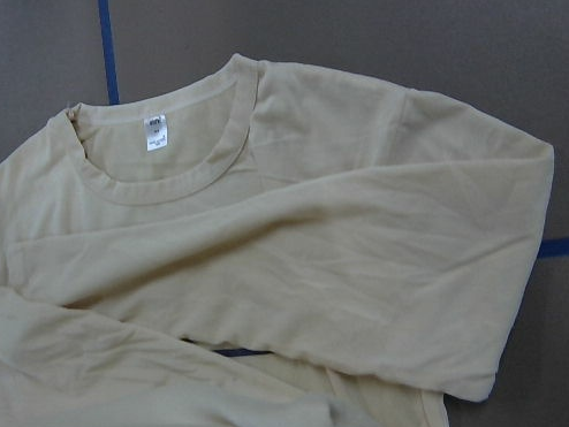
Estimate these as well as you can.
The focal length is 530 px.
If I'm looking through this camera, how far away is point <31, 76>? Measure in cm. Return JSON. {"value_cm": 47.1}
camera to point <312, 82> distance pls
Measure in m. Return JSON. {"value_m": 0.368}
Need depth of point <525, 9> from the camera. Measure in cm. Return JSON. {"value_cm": 32.4}
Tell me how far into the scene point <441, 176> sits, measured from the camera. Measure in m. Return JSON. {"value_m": 0.332}
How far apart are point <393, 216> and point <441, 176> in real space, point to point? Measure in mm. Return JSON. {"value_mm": 39}
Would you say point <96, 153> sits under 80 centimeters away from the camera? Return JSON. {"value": true}
